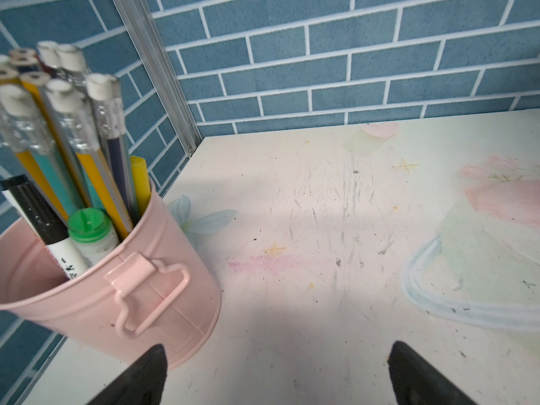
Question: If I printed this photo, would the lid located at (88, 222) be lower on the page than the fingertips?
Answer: no

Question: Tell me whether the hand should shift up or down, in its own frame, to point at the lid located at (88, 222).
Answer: up

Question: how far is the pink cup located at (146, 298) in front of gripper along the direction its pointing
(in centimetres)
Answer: 3.2 centimetres

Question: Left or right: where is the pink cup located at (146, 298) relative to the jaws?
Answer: left

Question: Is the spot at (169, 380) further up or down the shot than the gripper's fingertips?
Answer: down

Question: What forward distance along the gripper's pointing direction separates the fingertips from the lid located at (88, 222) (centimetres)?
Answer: 2.6 centimetres

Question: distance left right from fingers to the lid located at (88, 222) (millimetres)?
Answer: left: 84 millimetres

